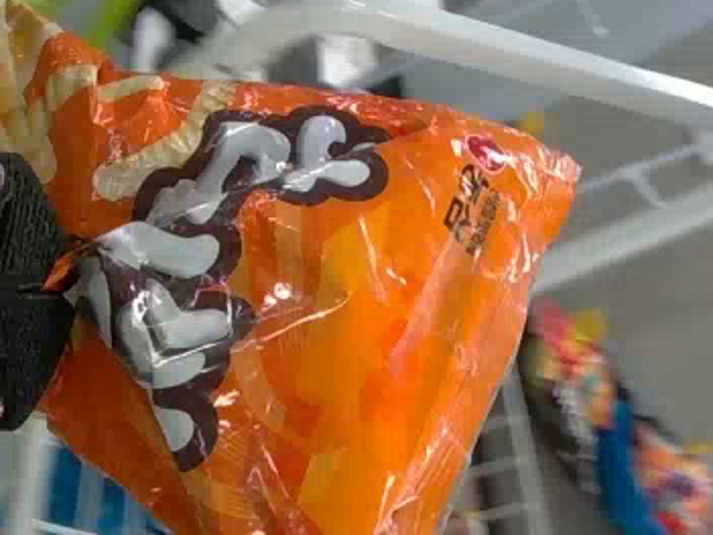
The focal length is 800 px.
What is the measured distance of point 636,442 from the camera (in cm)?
142.8

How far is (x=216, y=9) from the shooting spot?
96.63 inches

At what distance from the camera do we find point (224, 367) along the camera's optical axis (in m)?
0.17

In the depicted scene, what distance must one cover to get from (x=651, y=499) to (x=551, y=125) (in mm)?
996

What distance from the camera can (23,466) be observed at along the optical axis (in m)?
0.30

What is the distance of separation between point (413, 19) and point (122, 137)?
0.19 meters

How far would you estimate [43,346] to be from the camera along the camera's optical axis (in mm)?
157

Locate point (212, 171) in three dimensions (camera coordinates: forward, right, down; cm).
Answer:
(18.4, -3.3, -2.2)

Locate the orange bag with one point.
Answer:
(336, 332)

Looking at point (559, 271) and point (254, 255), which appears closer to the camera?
point (254, 255)

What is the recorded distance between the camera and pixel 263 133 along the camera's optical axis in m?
0.19

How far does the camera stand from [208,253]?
167 mm

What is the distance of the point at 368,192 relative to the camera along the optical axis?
17.6cm

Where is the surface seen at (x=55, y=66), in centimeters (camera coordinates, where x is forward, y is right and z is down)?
(18.7, -7.0, -4.7)

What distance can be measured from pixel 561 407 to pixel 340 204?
1.17 meters

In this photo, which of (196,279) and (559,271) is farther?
(559,271)

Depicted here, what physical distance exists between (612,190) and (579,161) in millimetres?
164

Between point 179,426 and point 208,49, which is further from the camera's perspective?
point 208,49
